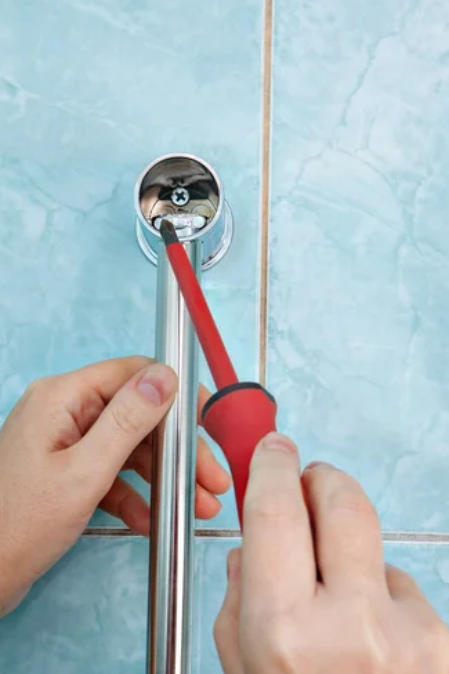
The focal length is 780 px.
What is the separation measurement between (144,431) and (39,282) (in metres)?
0.17

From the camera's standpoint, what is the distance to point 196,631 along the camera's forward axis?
1.62ft

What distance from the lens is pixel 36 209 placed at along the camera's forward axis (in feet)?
1.78

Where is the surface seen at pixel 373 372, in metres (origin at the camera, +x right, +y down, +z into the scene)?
(0.10, 0.02, 0.52)

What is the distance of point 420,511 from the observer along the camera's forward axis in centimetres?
51

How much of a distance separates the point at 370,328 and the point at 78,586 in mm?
255

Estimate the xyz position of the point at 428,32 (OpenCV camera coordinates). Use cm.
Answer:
(14, -21, 55)

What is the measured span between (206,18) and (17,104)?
0.15m

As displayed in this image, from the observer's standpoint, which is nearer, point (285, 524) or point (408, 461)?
point (285, 524)

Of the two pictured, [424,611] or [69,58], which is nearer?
[424,611]

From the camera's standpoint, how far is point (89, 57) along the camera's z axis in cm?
56

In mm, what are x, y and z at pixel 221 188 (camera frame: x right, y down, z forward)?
(-2, -92, 488)

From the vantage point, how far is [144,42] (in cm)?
56

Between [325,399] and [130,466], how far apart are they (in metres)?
0.13

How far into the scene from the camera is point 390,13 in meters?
0.55

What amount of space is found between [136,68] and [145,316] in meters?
0.18

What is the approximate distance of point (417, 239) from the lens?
1.75ft

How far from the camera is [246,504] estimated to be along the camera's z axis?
293 millimetres

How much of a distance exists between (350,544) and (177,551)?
0.14 m

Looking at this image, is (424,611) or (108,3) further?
(108,3)

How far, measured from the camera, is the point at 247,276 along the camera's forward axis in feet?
1.75
